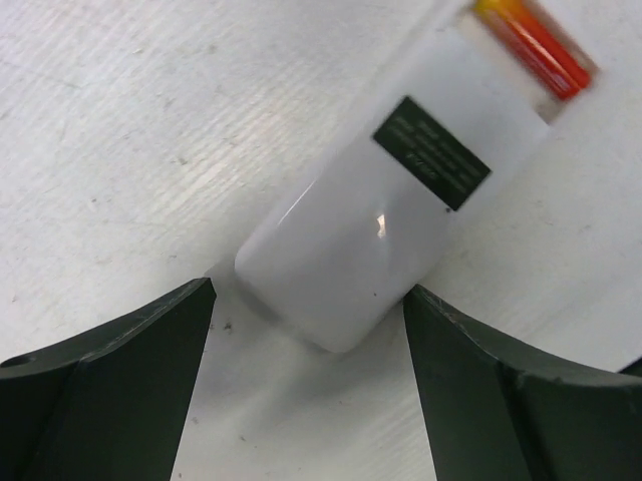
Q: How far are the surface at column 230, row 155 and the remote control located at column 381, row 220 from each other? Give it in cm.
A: 5.9
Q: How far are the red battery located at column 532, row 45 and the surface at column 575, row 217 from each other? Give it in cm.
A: 6.4
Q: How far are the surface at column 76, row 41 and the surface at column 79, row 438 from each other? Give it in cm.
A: 12.8
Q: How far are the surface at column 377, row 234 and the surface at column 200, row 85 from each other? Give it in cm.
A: 8.0
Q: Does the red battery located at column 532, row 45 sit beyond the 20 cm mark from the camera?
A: No.
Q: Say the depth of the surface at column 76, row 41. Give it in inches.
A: 5.2
